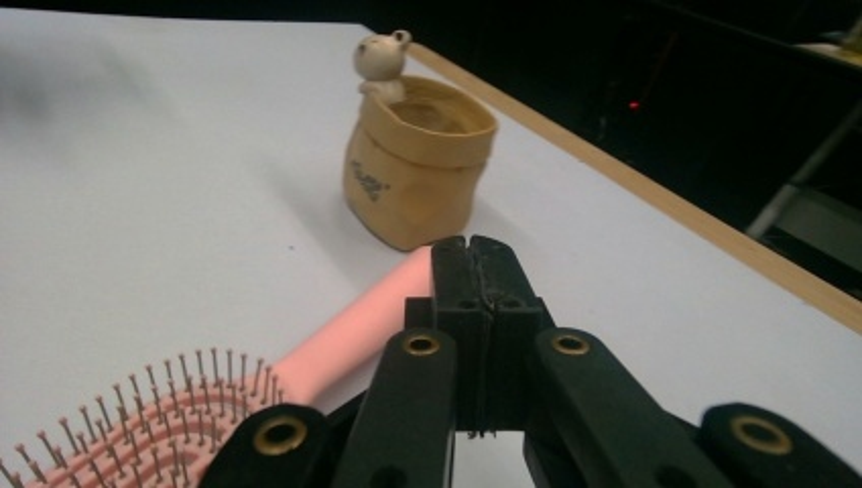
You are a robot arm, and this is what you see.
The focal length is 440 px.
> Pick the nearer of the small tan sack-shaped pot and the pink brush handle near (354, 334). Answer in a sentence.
Looking at the small tan sack-shaped pot and the pink brush handle near (354, 334), the camera sits closer to the pink brush handle.
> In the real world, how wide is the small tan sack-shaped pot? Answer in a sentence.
Measured across, the small tan sack-shaped pot comes to 7 centimetres.
